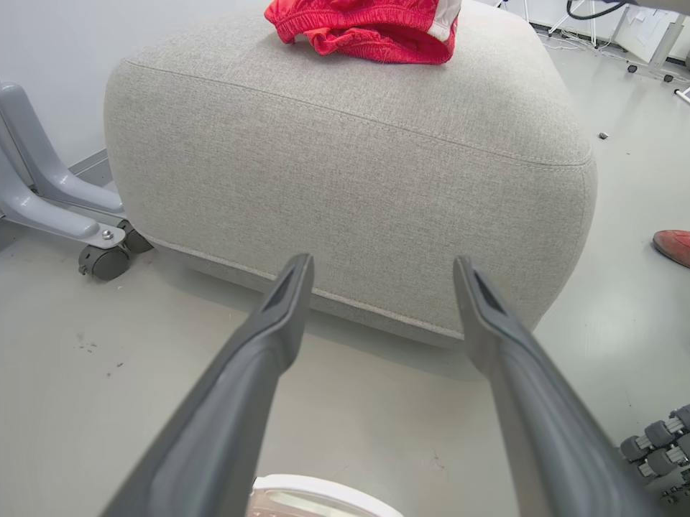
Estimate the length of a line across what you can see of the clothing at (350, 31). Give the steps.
Actual span ≈ 17.4 cm
Edge pixels: (277, 31), (455, 31)
Apparent span = 455 - 277 = 178 px
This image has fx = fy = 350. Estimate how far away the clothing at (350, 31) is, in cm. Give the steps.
Distance = focal length × actual span / apparent span = 350 × 17.4 / 178 = 34.2 cm
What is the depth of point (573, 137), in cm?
32.5
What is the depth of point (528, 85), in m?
0.37
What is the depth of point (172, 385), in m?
0.43
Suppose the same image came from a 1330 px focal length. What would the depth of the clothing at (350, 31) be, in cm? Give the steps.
Distance = focal length × actual span / apparent span = 1330 × 17.4 / 178 = 130.0 cm
